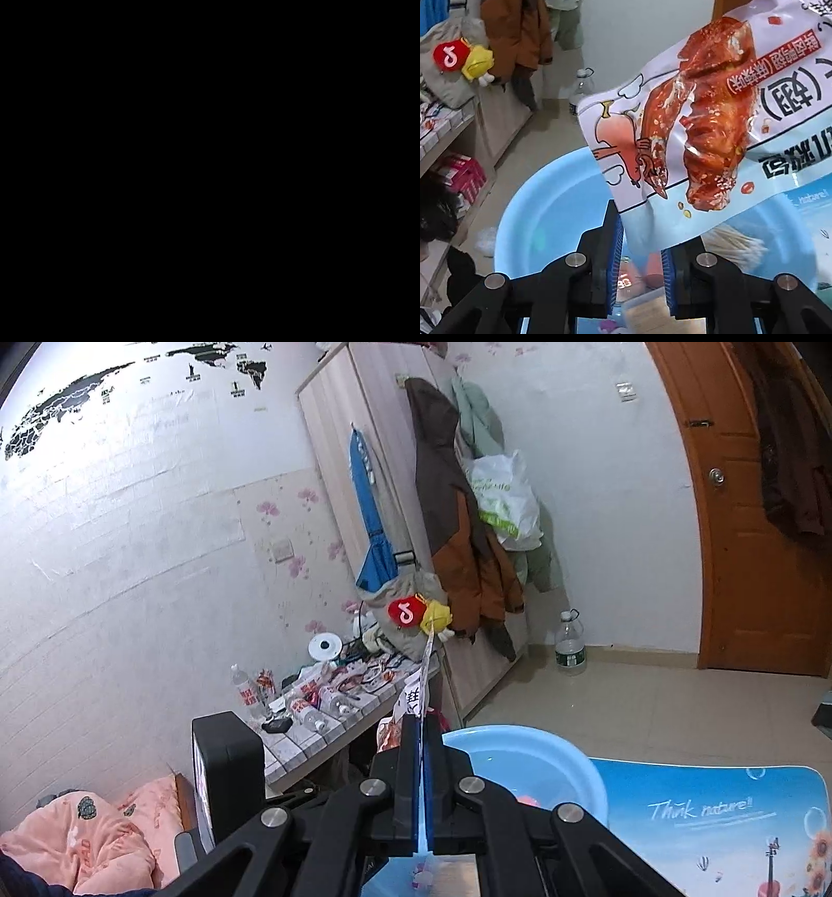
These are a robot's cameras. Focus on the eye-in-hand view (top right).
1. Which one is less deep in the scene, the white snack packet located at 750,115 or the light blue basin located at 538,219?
white snack packet
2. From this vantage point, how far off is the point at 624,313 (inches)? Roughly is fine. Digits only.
8
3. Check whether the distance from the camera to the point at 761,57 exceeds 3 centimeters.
Yes.
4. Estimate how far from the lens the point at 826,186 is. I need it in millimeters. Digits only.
390
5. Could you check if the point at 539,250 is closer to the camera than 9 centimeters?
No.
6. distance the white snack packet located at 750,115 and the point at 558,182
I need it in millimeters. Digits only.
214
